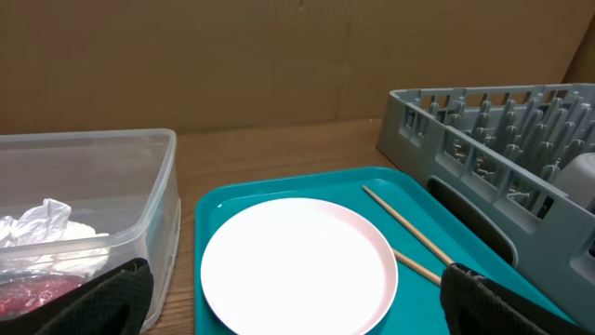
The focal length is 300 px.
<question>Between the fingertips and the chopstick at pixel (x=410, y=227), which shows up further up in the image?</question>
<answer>the chopstick at pixel (x=410, y=227)</answer>
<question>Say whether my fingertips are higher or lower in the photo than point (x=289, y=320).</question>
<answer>higher</answer>
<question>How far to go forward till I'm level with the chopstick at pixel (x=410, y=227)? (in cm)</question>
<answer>about 22.5 centimeters</answer>
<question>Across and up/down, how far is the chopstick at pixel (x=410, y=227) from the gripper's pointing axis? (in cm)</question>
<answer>13.5 centimeters right, then 15.2 centimeters down</answer>
